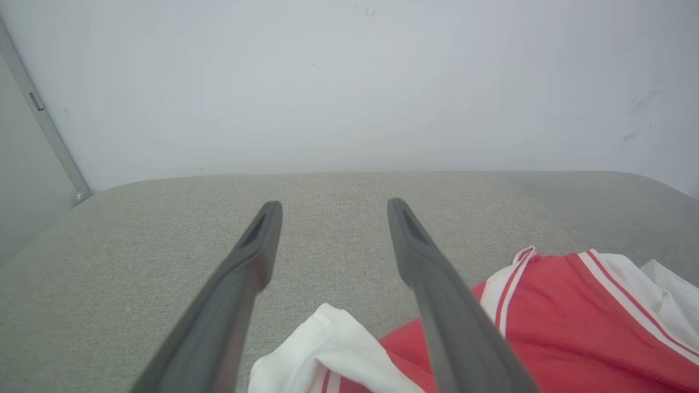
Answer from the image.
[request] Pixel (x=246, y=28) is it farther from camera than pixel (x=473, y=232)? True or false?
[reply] True.
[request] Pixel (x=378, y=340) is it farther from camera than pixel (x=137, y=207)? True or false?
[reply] False.
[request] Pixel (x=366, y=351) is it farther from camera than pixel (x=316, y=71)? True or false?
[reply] False.
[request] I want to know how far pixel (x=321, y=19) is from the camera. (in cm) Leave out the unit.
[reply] 48.0
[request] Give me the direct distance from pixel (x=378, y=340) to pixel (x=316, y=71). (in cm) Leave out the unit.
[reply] 48.1
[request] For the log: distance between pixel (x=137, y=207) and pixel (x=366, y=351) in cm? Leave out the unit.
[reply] 37.5
